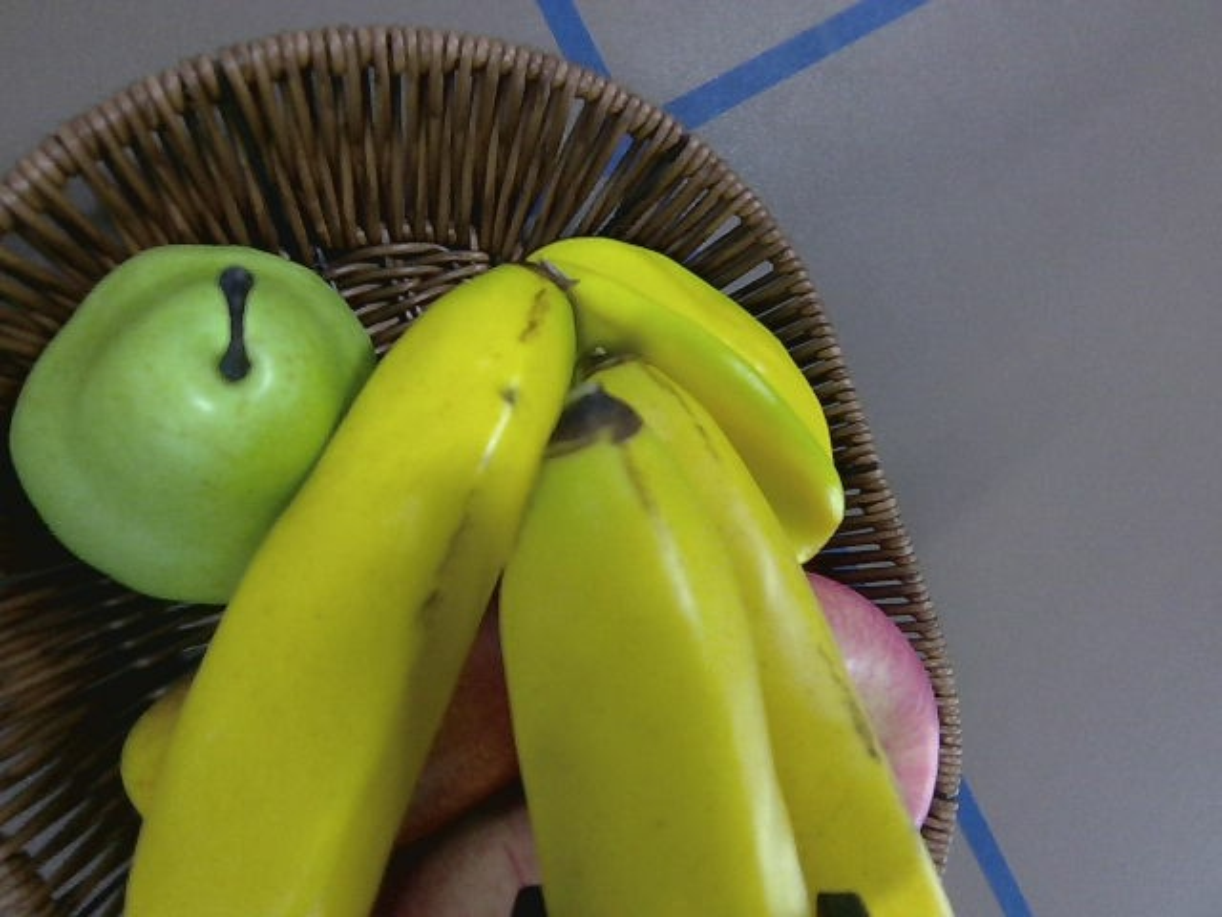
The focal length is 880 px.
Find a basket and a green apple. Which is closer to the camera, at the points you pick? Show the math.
Basket: at (344, 115), depth ≈ 20.8 cm
Green apple: at (172, 411), depth ≈ 14.5 cm
Comparison: 14.5 < 20.8
Closer to the camera: green apple
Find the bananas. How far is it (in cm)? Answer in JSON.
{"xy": [629, 648], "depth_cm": 13.3}
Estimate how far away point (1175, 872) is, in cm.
36.4
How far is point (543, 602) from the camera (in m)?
0.14
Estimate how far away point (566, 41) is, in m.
0.25
